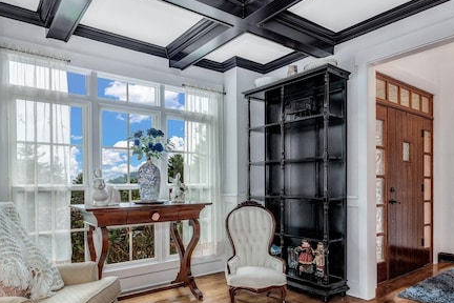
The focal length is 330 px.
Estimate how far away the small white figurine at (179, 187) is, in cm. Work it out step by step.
Edges: (179, 172), (174, 202)
True size: about 33.4 cm
Size in the image = sqrt((179 - 174)^2 + (202 - 172)^2) = 30 px
Depth = focal length * true size / size in the image = 330 * 33.4 / 30 = 367.4 cm
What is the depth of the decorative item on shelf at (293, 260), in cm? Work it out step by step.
Edges: (292, 247), (292, 275)
True size: about 33.0 cm
Size in the image = 275 - 247 = 28 px
Depth = focal length * true size / size in the image = 330 * 33.0 / 28 = 388.9 cm
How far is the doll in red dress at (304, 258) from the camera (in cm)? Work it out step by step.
Edges: (305, 239), (305, 273)
True size: about 37.2 cm
Size in the image = 273 - 239 = 34 px
Depth = focal length * true size / size in the image = 330 * 37.2 / 34 = 361.1 cm
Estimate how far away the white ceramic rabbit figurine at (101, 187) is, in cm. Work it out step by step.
Edges: (98, 169), (98, 206)
True size: about 34.0 cm
Size in the image = 206 - 169 = 37 px
Depth = focal length * true size / size in the image = 330 * 34.0 / 37 = 303.2 cm
